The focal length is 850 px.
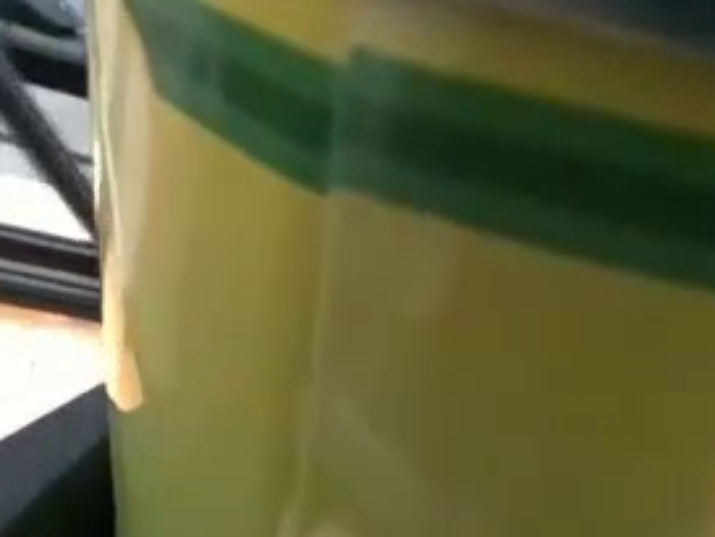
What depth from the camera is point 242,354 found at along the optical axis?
0.063 m

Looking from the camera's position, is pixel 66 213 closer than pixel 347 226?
No

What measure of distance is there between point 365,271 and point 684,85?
0.023 meters

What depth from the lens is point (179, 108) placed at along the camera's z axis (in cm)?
6.0

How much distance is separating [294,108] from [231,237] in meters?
0.011

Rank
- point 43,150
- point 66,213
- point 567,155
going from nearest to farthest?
point 567,155 → point 43,150 → point 66,213

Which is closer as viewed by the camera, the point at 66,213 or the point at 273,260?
the point at 273,260

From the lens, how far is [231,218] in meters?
0.060

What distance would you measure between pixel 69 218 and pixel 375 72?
654mm

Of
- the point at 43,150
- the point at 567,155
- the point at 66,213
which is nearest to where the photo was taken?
the point at 567,155

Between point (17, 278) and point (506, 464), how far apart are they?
573 mm

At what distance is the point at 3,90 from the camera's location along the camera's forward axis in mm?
501

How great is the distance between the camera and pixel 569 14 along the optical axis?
1.79 inches

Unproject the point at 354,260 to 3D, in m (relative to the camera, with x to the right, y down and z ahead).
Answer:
(0.000, -0.001, 0.056)

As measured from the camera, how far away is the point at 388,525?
0.203 ft

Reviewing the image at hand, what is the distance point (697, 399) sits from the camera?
0.177 ft

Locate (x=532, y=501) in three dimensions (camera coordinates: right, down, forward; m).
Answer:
(0.012, 0.016, 0.058)

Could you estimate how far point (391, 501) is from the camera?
0.061 metres

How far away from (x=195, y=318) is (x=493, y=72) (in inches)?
1.19

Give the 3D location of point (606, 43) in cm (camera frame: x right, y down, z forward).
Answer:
(1.4, -1.2, 4.6)

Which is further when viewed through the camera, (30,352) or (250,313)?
(30,352)

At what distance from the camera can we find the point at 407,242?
5.4cm
